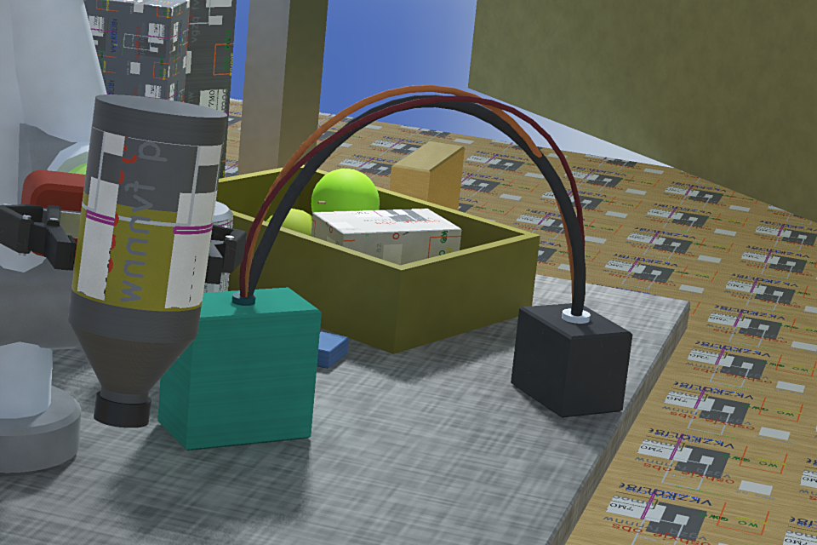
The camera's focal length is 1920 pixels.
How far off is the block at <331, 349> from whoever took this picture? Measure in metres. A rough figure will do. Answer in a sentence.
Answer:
The block at <331, 349> sits about 1.6 m away.
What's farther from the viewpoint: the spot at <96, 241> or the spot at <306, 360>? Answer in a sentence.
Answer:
The farther one is the spot at <306, 360>.
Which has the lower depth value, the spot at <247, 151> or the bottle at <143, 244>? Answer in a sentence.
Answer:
The bottle at <143, 244> sits closer.
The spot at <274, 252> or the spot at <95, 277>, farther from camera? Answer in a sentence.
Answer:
I think the spot at <274, 252>.
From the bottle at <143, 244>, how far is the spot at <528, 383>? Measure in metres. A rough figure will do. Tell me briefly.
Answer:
approx 0.6 m
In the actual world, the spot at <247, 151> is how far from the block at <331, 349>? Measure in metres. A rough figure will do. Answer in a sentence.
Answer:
It's about 2.0 m.
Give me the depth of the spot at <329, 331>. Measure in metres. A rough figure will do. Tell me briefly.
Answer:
Estimated at 1.7 m.
